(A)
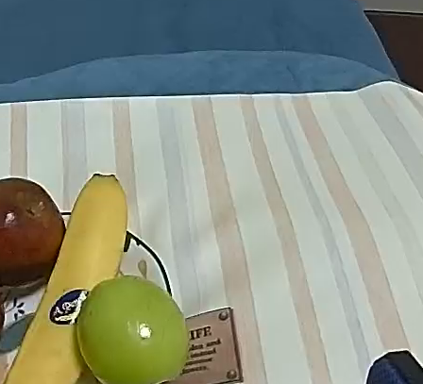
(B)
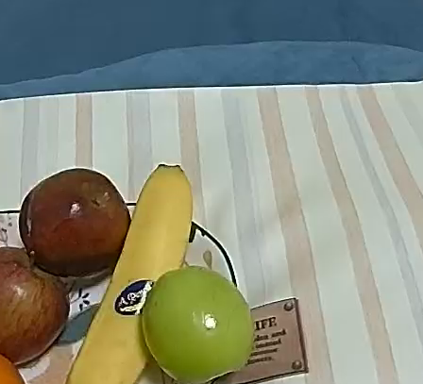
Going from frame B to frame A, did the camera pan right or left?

right

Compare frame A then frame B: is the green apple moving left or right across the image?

right

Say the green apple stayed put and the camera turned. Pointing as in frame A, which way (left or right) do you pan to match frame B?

left

